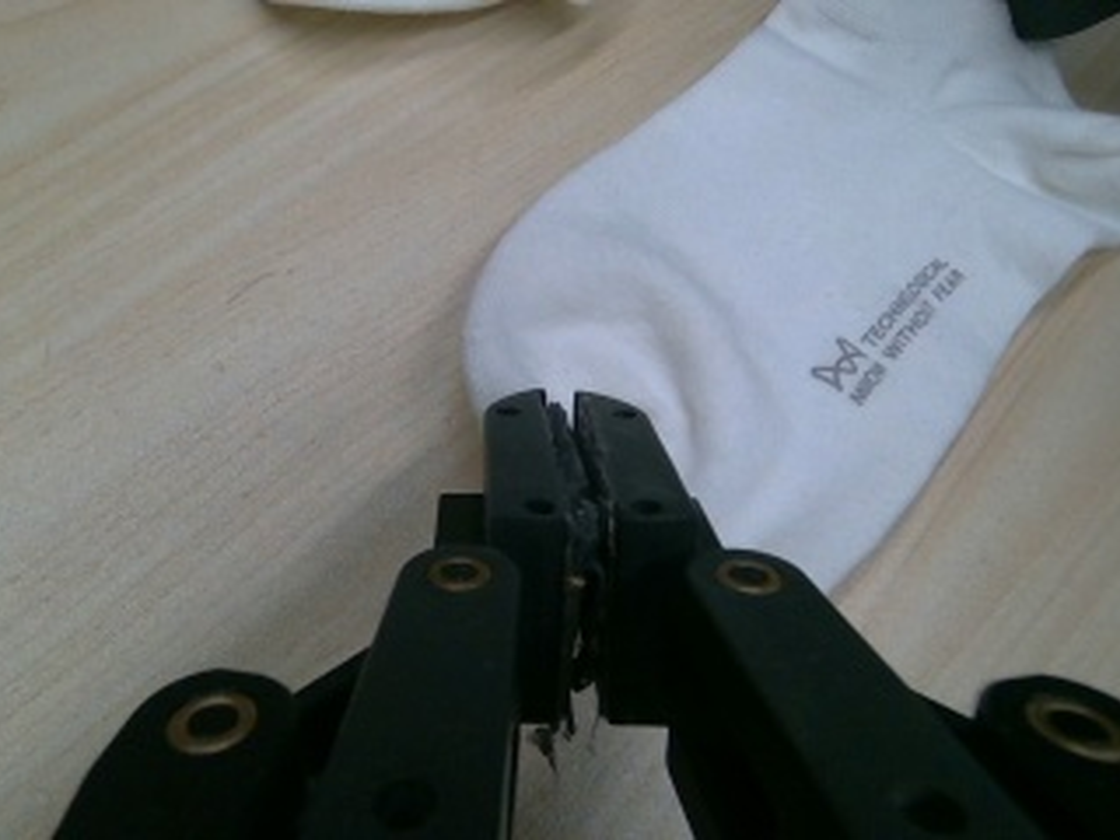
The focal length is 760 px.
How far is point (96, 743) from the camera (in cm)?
9.5
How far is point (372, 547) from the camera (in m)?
0.111
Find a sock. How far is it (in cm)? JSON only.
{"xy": [778, 274], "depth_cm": 14.5}
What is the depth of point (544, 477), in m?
0.081
